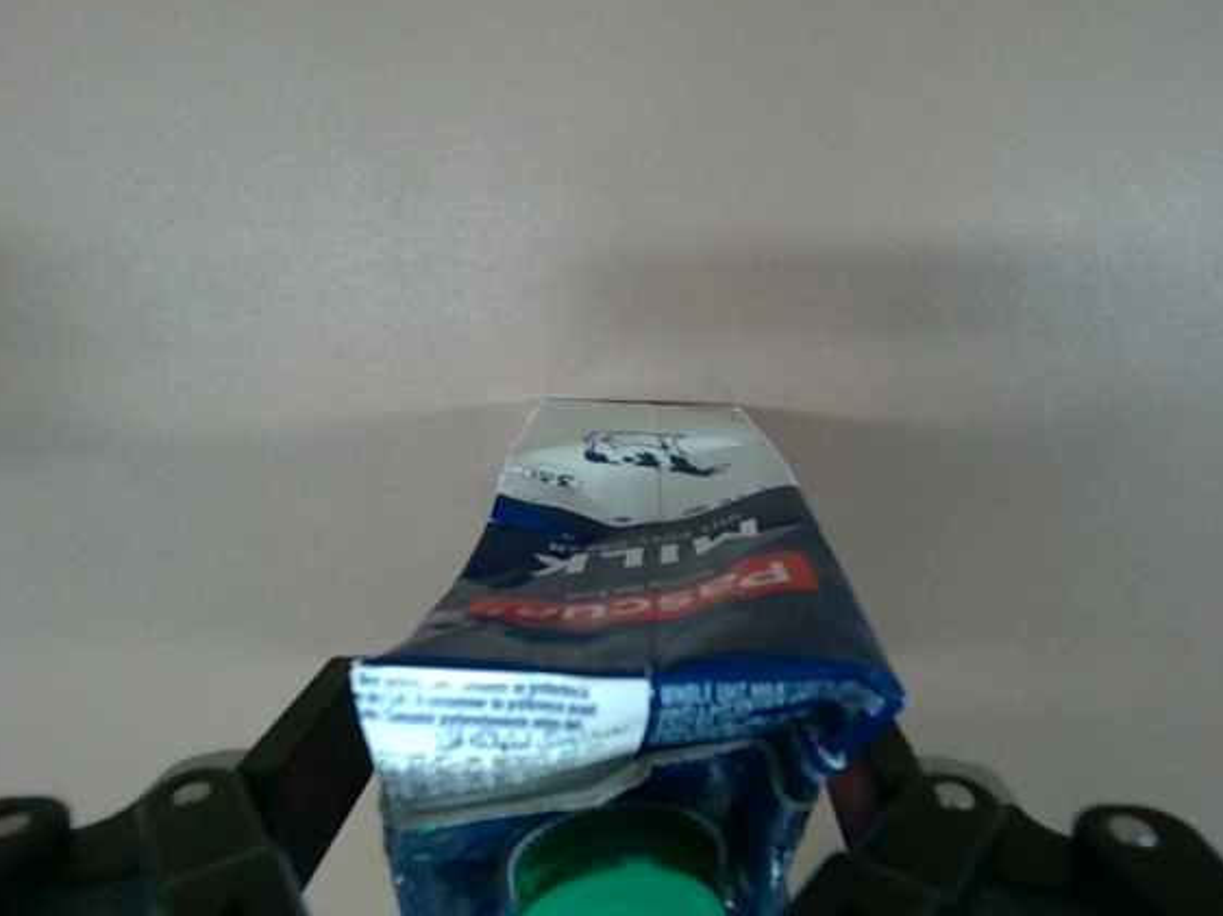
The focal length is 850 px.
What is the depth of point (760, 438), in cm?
24.4
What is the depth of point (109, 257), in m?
0.28
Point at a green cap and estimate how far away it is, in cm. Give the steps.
Pixel: (623, 860)
Endpoints: (512, 859), (721, 859)
Size in the image = 721 - 512 = 209 px
Real size: about 2.7 cm
Distance from the camera = focal length * real size / size in the image = 850 * 2.7 / 209 = 11.0 cm
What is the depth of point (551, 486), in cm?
19.7
